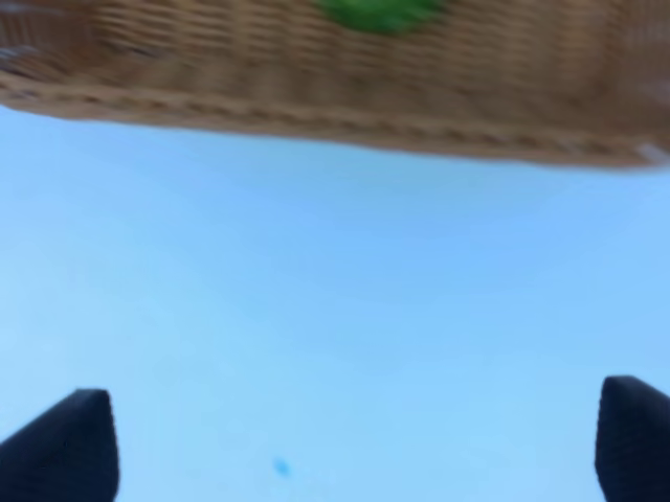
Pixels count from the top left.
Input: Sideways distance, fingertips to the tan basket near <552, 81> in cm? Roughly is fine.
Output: 10cm right
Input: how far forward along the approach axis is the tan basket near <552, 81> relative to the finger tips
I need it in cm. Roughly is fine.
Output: ~20cm
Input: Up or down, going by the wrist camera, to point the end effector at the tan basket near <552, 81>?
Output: Up
